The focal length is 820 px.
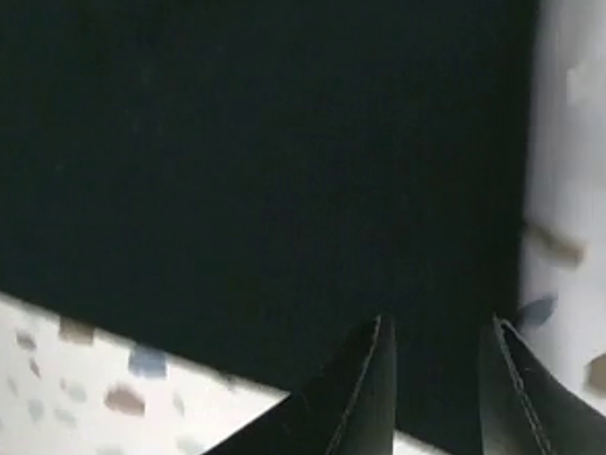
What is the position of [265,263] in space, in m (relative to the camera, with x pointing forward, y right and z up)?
(0.234, -0.010, -0.010)

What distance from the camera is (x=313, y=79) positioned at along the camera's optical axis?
0.20 metres

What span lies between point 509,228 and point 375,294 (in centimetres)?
4.3

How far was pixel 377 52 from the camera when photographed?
187mm

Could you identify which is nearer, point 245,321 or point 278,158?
point 278,158

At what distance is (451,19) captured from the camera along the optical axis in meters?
0.17

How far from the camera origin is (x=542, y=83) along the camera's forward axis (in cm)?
17.2

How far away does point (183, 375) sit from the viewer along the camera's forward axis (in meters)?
0.28

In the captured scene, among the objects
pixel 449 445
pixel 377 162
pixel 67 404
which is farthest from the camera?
pixel 67 404

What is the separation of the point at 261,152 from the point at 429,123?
50 mm

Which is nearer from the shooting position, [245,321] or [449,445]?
[449,445]

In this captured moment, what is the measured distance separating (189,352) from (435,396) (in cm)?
9.0

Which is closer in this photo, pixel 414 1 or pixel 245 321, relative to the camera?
pixel 414 1

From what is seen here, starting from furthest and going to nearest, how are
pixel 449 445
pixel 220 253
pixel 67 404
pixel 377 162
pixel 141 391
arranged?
pixel 67 404 > pixel 141 391 > pixel 220 253 > pixel 449 445 > pixel 377 162

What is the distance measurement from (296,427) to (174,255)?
0.16 metres

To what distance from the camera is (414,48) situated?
182 mm

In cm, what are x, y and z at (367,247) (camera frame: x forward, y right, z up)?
(21.1, 1.7, -0.5)

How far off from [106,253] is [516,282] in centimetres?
13.5

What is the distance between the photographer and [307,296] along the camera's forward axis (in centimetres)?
23.0

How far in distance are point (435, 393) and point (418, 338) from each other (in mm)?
17

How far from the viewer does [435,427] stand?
0.725 feet

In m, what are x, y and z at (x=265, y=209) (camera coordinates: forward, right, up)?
(0.225, -0.009, 0.005)

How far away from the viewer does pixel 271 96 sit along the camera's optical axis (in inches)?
8.22
